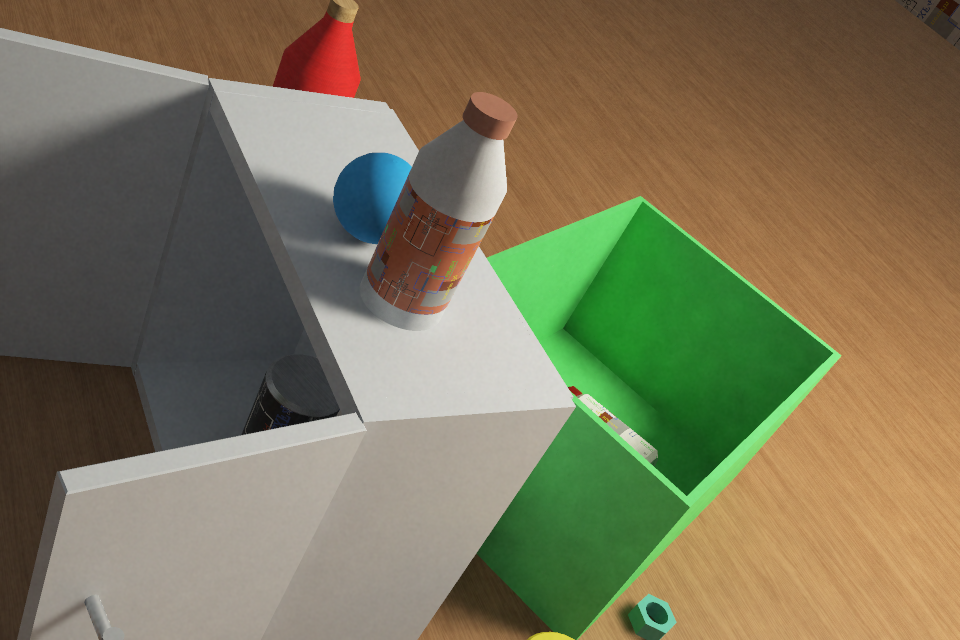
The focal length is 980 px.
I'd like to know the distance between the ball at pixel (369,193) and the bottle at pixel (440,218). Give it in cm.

approximately 8.6 cm

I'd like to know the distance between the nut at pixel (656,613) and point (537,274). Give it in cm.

approximately 37.6 cm

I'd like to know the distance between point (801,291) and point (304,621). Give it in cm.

approximately 123.1 cm

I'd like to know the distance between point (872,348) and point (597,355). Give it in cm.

approximately 62.1 cm

